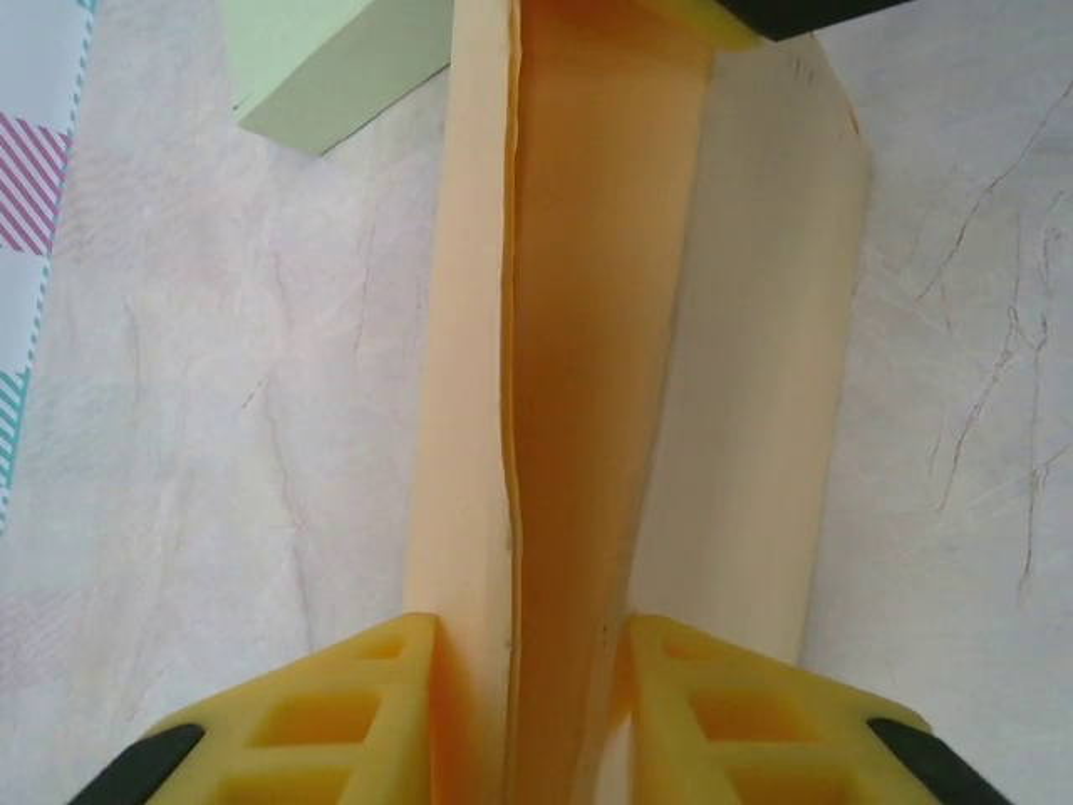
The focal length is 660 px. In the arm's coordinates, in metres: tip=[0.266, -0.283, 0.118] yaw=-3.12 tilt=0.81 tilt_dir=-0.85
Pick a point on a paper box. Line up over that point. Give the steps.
Paper box: pixel (587, 336)
Spot straight below the gripper: (532, 653)
Offset right in the image ≈ 0.014 m
Offset up in the image ≈ 0.043 m
Image right, in the arm's axes = (cos(yaw), sin(yaw)) = (cos(-3.12), sin(-3.12)) = (-1.000, -0.022)
Image up, in the arm's axes = (-sin(yaw), cos(yaw)) = (0.022, -1.000)
Move = offset right × image right + offset up × image up = 0.014 × (-1.000, -0.022) + 0.043 × (0.022, -1.000) = (-0.013, -0.043) m
New position = tip + move = (0.266, -0.283) + (-0.013, -0.043) = (0.253, -0.326) m
Distance to move = √((-0.013)² + (-0.043)²) = 0.045 m
Lined up already (within 0.02 m)? 0.045 ≥ 0.02, so no
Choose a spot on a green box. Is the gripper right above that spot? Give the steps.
Green box: pixel (327, 59)
Spot straight below the gripper: (532, 653)
Offset right in the image ≈ -0.123 m
Offset up in the image ≈ 0.175 m
Image right, in the arm's axes = (cos(yaw), sin(yaw)) = (cos(-3.12), sin(-3.12)) = (-1.000, -0.022)
Image up, in the arm's axes = (-sin(yaw), cos(yaw)) = (0.022, -1.000)
Move = offset right × image right + offset up × image up = -0.123 × (-1.000, -0.022) + 0.175 × (0.022, -1.000) = (0.127, -0.172) m
New position = tip + move = (0.266, -0.283) + (0.127, -0.172) = (0.393, -0.455) m
Distance to move = √(0.127² + (-0.172)²) = 0.214 m
Lined up (within 0.02 m)? 0.214 ≥ 0.02, so no
